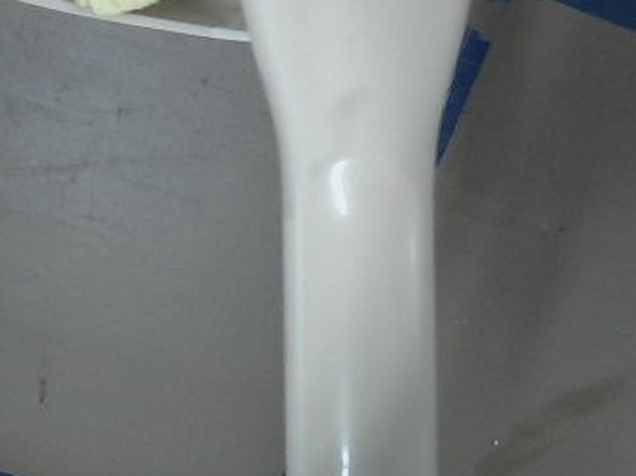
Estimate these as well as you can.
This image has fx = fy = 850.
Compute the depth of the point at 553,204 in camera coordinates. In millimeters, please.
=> The camera is 306 millimeters from the point at 553,204.
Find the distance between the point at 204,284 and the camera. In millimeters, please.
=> It's roughly 315 millimeters from the lens.
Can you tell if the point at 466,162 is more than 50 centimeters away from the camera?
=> No.
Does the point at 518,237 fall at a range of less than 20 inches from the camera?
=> Yes.
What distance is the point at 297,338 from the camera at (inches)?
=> About 5.1 inches from the camera.
